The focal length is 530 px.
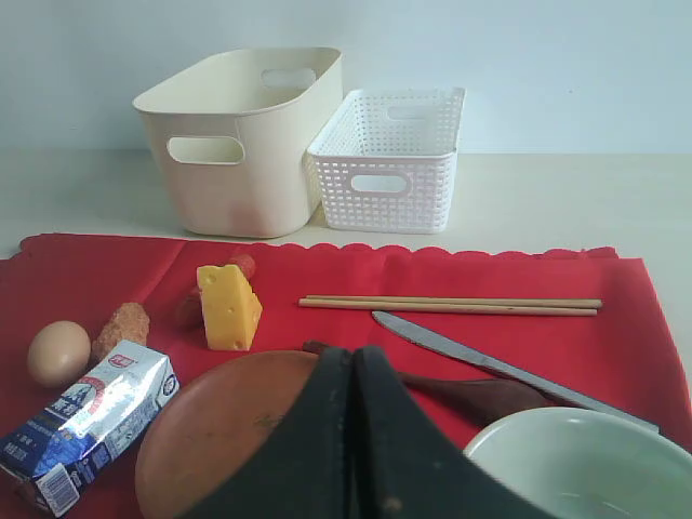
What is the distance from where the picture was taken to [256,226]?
0.551 metres

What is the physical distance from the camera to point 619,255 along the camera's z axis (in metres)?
0.482

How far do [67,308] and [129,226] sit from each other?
158 mm

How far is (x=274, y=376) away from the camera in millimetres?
374

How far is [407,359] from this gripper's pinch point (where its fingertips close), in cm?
28.3

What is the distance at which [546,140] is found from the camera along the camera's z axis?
664mm

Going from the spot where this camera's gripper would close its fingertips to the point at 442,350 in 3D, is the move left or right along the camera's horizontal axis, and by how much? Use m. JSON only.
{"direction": "right", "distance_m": 0.072}

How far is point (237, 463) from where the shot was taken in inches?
12.70

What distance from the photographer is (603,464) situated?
28.4 centimetres

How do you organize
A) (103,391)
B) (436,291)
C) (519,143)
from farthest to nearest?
(519,143), (436,291), (103,391)

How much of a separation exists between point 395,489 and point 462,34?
0.630 m

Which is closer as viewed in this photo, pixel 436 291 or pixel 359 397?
pixel 359 397

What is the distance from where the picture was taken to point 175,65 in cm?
73.2

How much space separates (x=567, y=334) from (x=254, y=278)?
0.268 meters

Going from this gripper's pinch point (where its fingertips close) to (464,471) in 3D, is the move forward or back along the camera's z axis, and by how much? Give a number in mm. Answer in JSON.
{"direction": "back", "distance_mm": 49}

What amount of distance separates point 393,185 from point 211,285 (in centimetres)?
20.2

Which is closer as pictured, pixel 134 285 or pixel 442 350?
pixel 442 350

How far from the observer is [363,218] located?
54.1cm

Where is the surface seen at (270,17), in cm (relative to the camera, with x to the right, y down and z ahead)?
(-9.1, -27.4, 66.6)

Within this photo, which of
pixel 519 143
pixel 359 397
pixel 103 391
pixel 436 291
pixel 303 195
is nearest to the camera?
pixel 359 397

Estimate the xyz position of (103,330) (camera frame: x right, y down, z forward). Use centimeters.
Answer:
(-18.6, 7.1, 41.6)

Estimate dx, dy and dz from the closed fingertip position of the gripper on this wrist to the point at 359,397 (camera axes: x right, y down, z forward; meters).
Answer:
(0.001, -0.005, -0.025)

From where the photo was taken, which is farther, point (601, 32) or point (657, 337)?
point (601, 32)

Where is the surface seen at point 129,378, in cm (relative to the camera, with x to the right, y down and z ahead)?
(-13.5, 8.8, 33.7)

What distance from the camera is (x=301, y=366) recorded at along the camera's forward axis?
378 millimetres

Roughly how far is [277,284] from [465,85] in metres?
0.353

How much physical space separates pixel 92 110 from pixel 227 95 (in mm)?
245
